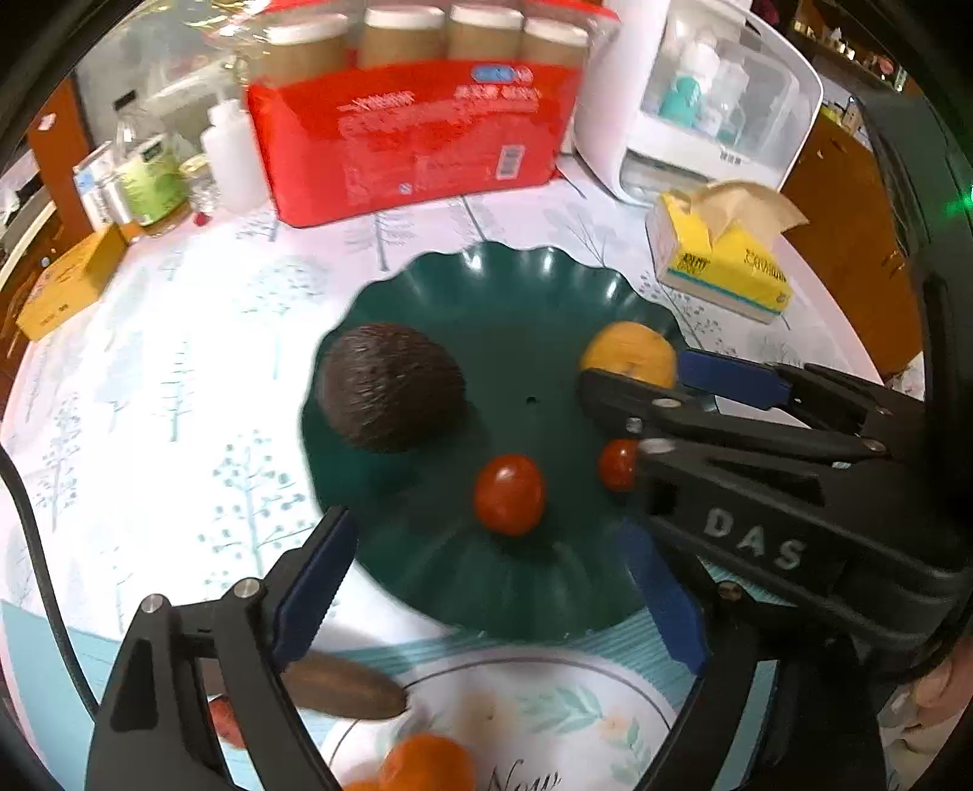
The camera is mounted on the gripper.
If the tomato at (509, 494) were tagged 'small' and the avocado tagged 'large', would the tags be wrong?
no

Could the robot's hand more easily wrap fully around the avocado than around the tomato at (509, 494)?
no

